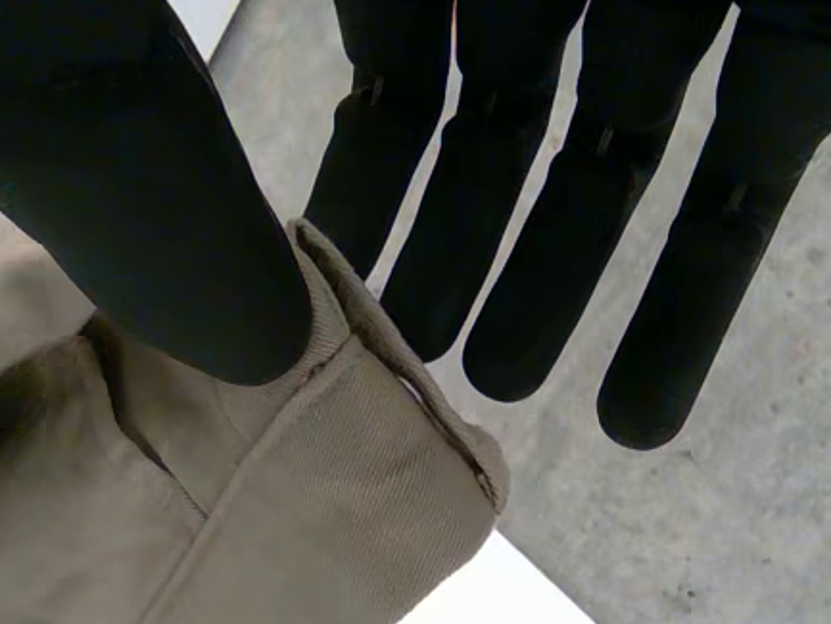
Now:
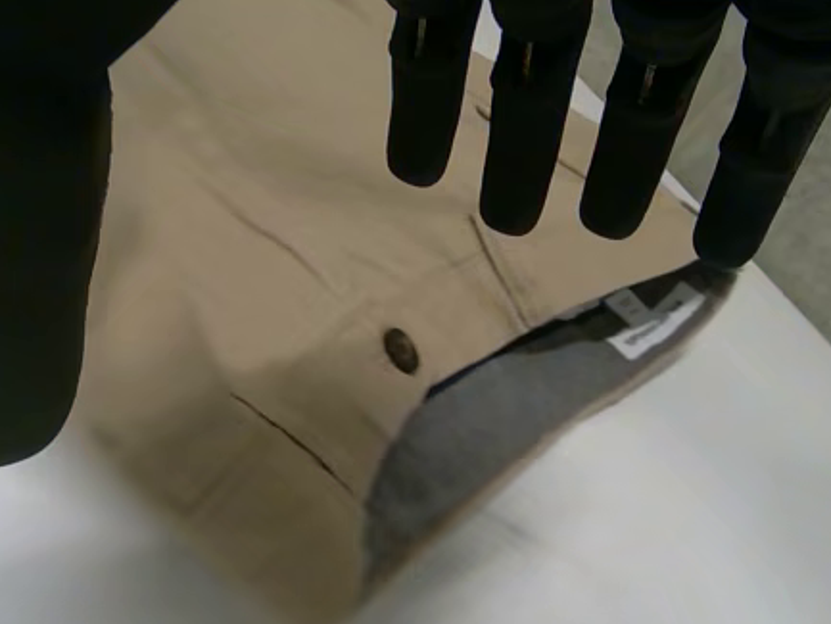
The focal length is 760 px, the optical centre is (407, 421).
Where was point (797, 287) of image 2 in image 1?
[606, 616]
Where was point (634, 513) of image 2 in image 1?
out of view
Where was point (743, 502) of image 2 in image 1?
out of view
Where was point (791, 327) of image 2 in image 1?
out of view
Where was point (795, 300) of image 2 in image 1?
out of view
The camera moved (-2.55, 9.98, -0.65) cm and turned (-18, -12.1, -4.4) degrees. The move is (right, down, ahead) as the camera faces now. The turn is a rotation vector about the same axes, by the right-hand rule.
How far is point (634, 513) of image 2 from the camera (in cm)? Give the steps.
Same point in image 1: out of view, so can't triangulate
Depth ≈ 31.7 cm
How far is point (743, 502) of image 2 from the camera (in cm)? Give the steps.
Same point in image 1: out of view, so can't triangulate
Depth ≈ 37.1 cm
